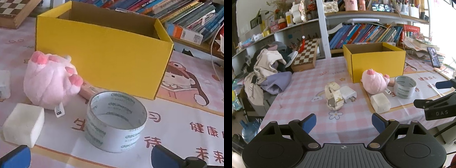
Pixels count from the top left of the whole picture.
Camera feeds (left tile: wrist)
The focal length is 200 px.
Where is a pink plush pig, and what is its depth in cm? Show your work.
Location: (49, 80)
Edge pixels: (27, 68), (77, 93)
Apparent size = sqrt((77 - 27)^2 + (93 - 68)^2) = 56 px
Real size ≈ 8.0 cm
Depth = focal length * real size / apparent size = 200 * 8.0 / 56 = 28.6 cm
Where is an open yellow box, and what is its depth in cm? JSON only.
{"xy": [101, 48], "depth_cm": 32.5}
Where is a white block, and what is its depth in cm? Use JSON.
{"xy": [23, 124], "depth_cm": 23.5}
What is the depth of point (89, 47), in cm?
32.8
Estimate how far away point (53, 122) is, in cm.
28.6
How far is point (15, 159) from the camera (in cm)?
10.9
